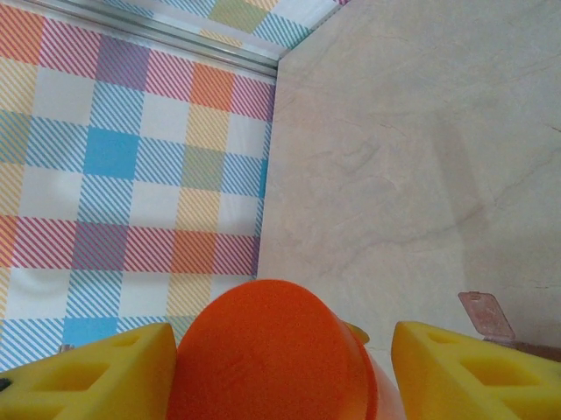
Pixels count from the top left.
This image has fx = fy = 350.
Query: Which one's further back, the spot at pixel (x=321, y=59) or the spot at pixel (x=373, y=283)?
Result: spot at pixel (x=321, y=59)
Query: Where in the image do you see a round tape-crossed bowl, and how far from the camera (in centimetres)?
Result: not in frame
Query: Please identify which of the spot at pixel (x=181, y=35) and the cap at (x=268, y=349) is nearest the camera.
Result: cap at (x=268, y=349)
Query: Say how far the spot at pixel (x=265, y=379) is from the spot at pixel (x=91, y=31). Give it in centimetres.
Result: 74.1
